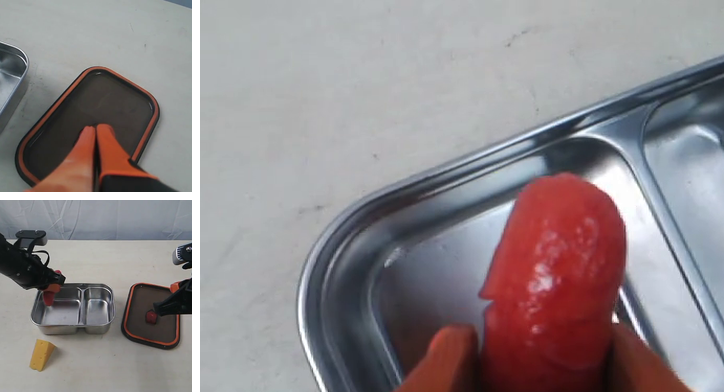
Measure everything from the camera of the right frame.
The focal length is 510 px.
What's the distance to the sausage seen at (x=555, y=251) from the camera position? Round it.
About 9 cm
